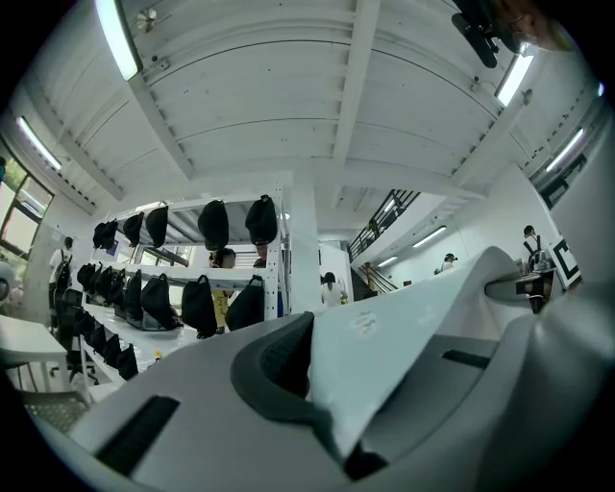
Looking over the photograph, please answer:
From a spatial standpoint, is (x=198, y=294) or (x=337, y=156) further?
(x=337, y=156)

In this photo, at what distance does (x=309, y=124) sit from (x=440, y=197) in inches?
97.47

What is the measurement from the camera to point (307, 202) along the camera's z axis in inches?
52.89

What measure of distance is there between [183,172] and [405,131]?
2.58 m

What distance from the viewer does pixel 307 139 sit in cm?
136.3

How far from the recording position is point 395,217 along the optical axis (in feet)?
12.41

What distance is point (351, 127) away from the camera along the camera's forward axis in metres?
1.08

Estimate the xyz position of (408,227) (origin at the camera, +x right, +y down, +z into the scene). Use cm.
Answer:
(231.2, -38.7, 298.8)

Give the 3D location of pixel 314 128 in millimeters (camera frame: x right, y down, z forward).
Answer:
(53, -1173, 1242)

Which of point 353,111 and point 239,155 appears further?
point 239,155

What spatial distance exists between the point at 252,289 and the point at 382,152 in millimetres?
1937

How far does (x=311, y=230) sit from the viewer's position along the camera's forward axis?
4.063ft

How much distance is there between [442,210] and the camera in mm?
2465

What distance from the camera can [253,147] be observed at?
1388 millimetres

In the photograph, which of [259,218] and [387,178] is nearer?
[259,218]

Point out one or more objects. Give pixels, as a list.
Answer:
- cloth (405, 331)

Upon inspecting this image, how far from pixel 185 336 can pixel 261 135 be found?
1.91 metres

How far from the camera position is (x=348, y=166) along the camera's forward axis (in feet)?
5.07
